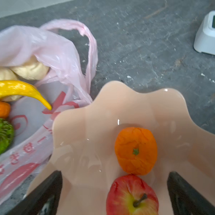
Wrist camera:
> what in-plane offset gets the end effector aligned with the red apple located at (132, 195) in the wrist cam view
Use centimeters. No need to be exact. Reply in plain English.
Go 2 centimeters right and 6 centimeters down.
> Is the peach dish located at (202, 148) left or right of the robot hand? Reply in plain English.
Confirmed: right.
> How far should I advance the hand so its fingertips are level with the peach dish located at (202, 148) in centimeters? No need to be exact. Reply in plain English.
Around 6 centimeters to go.
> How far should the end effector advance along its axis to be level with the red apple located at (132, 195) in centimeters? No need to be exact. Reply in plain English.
2 centimeters in the pointing direction.
